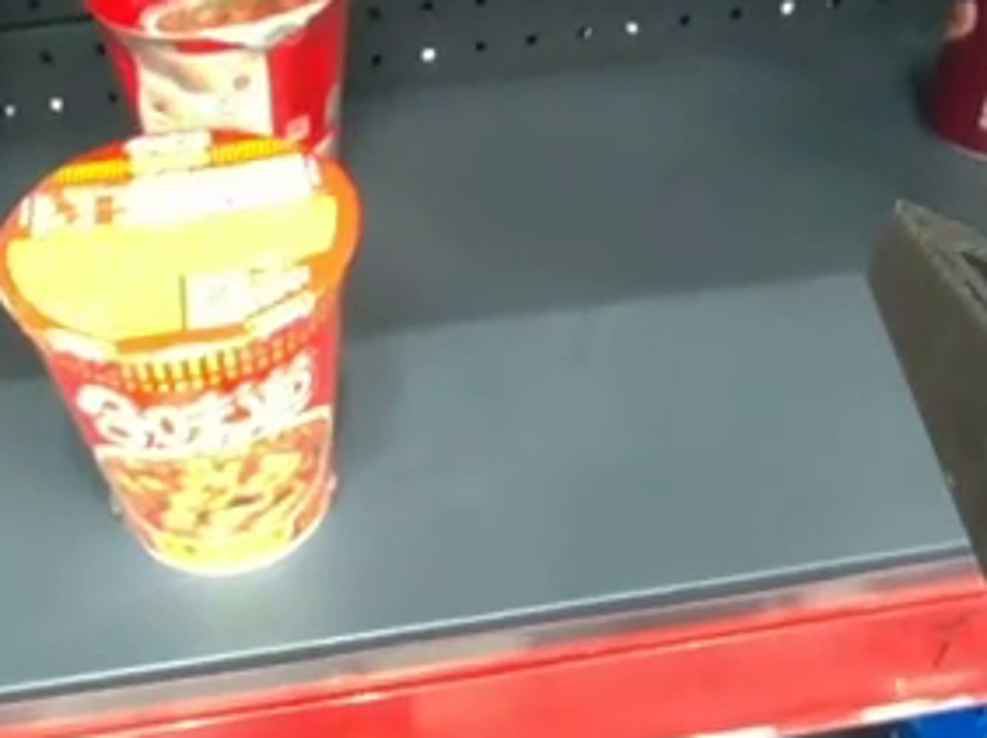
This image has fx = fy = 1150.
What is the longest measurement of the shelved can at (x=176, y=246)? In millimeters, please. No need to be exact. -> 117 millimetres
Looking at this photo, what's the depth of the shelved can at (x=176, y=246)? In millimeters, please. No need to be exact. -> 286 millimetres
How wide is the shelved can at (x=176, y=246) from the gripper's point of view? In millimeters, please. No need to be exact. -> 80 millimetres
